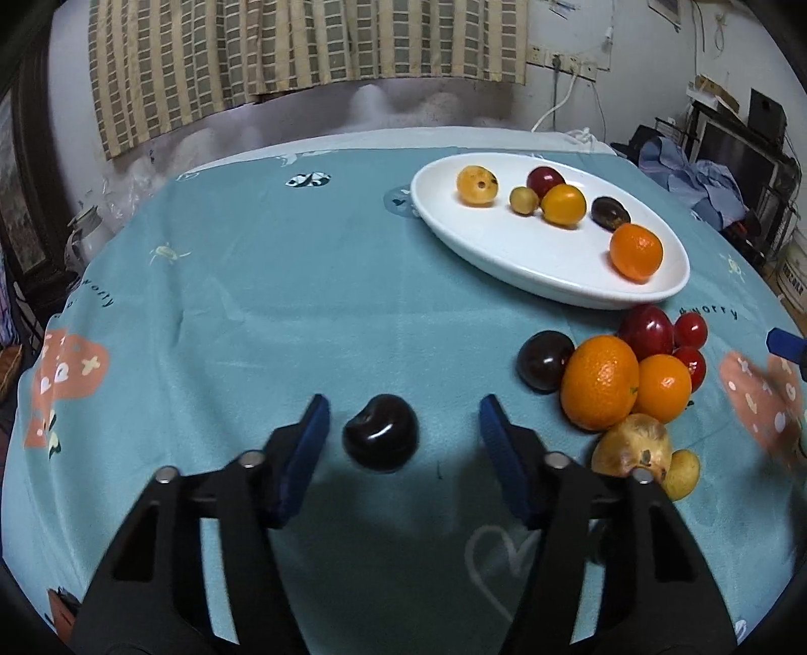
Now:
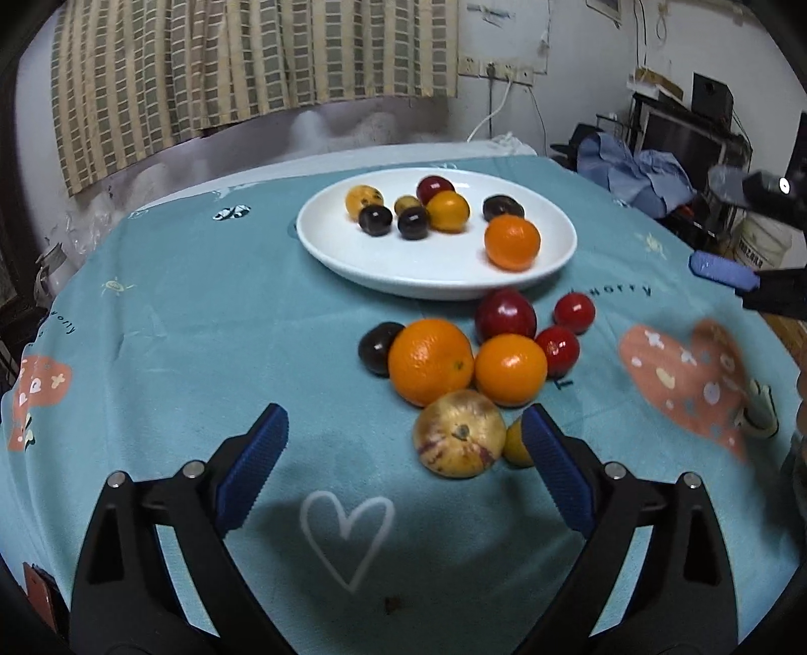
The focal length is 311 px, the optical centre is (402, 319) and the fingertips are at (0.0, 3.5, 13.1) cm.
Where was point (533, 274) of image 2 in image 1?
[658, 288]
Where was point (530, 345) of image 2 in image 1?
[681, 366]
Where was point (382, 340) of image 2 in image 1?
[552, 354]
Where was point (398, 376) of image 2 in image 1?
[576, 397]
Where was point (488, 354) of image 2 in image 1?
[648, 374]
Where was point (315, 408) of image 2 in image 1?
[468, 425]
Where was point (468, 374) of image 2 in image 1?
[635, 395]
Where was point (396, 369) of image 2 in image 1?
[574, 389]
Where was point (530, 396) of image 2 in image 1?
[674, 417]
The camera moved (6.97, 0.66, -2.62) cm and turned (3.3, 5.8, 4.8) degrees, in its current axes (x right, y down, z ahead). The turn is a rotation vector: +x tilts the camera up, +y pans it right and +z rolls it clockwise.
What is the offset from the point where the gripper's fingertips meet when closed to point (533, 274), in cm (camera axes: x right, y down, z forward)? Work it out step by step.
Match in image 1: (658, 288)
Lens distortion: too large to triangulate
Estimated depth: about 18.5 cm
Right of the camera: about 8.4 cm
Down from the camera: about -2.9 cm
Offset = (right, down, depth) - fingertips = (8.4, -2.9, 18.5) - (0.0, 3.5, 13.1) = (8.4, -6.4, 5.4) cm
If I closed now, would that point be between the fingertips? no
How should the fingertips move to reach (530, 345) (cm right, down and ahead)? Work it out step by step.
Match in image 1: (681, 366)
Lens distortion: too large to triangulate
Estimated depth: about 14.8 cm
Right of the camera: about 6.5 cm
Down from the camera: about 1.3 cm
Offset = (right, down, depth) - fingertips = (6.5, 1.3, 14.8) - (0.0, 3.5, 13.1) = (6.5, -2.2, 1.7) cm
If I closed now, would that point be between the fingertips? no
